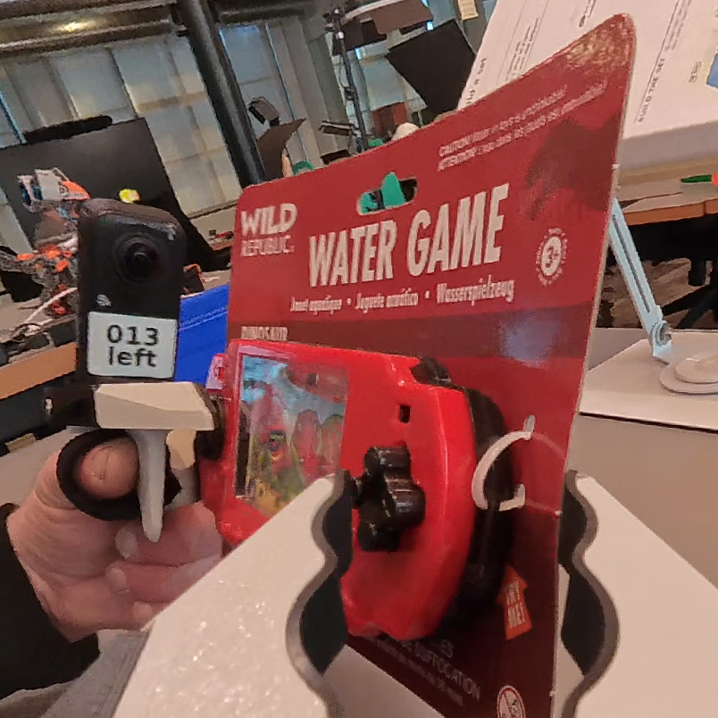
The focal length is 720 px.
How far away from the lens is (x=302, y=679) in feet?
0.260

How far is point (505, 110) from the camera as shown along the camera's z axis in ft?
0.535

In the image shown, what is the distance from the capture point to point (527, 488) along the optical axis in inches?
5.39

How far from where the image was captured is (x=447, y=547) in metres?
0.137

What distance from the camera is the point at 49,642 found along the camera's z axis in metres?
0.361

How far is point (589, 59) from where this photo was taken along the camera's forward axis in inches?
5.64
